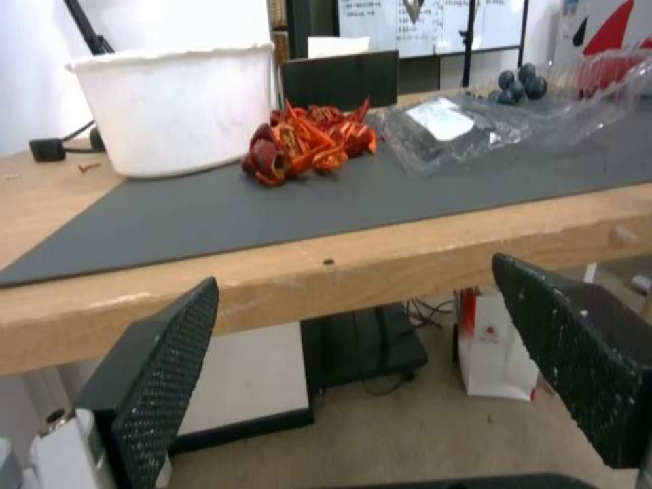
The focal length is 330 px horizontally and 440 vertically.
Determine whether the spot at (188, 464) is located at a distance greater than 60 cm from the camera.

yes

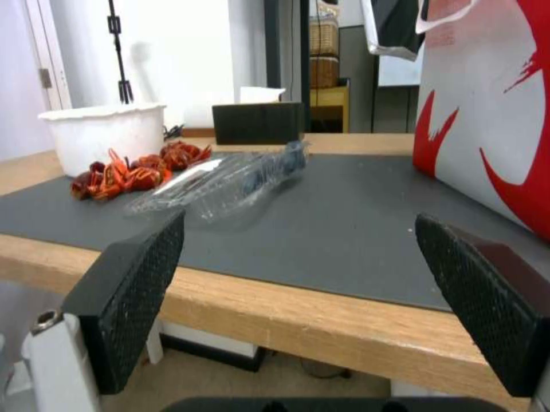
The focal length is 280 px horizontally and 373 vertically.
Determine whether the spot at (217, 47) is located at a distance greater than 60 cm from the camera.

yes

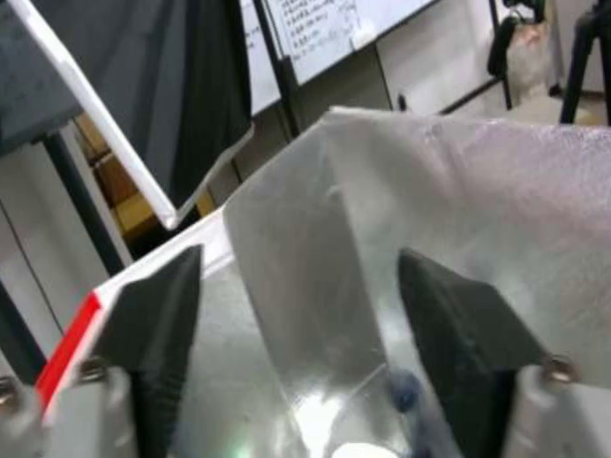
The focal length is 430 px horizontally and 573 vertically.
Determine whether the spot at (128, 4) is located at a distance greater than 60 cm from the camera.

yes

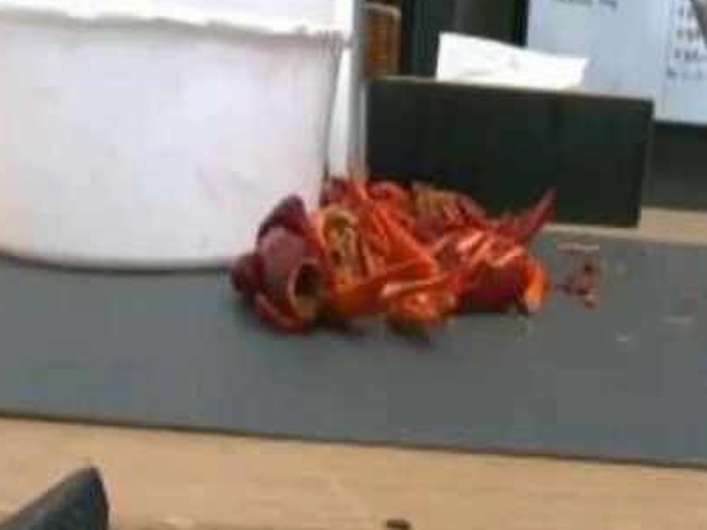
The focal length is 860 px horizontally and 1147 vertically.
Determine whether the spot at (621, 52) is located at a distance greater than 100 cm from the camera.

yes

